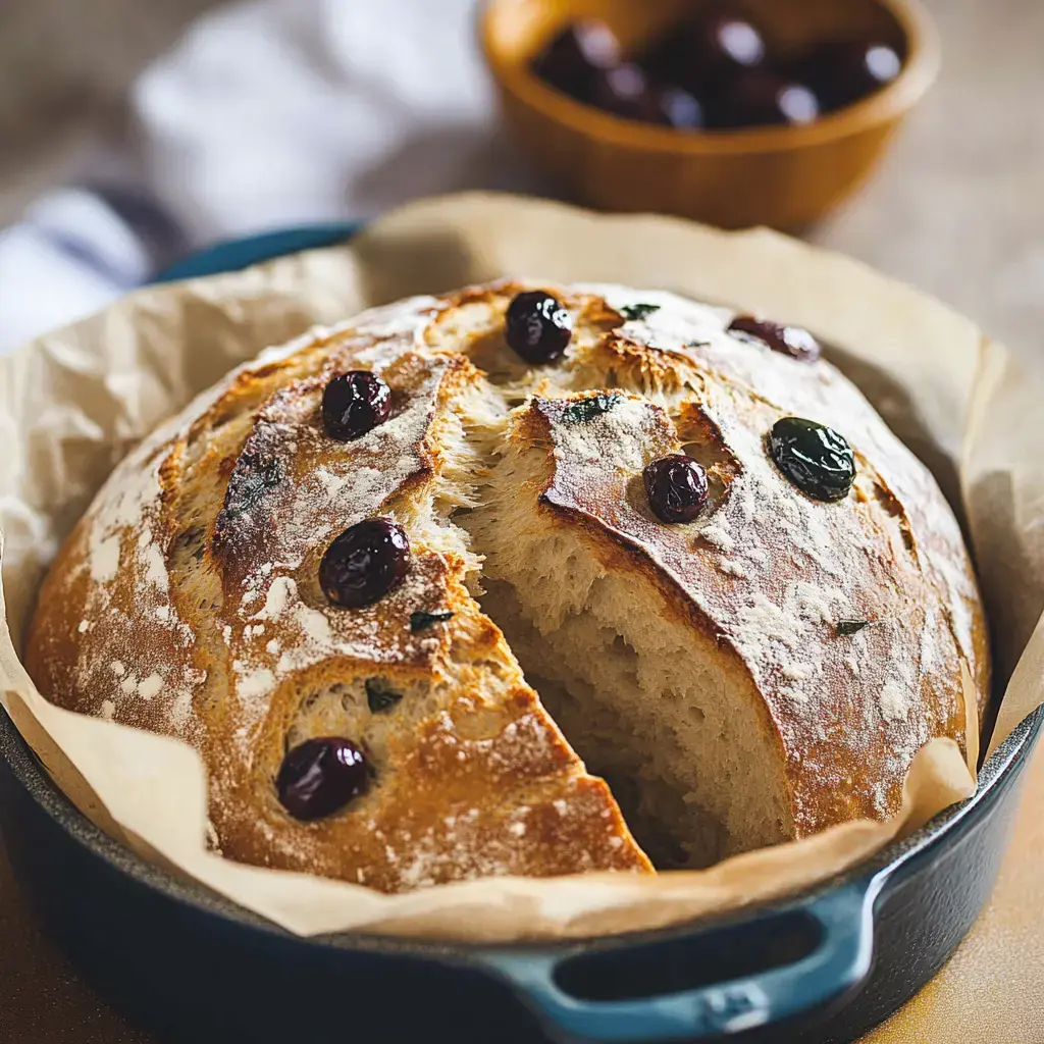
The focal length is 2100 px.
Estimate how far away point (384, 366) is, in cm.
52.7
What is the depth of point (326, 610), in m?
0.482
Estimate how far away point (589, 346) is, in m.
0.534
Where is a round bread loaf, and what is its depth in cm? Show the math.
Location: (531, 553)
Opposite edges: (42, 596), (970, 589)
Span in pixels = √((970 − 42)² + (596 − 589)²) = 928 px
Real span ≈ 22.0 cm
Depth = focal length × real span / span in pixels = 2100 × 22.0 / 928 = 49.8 cm
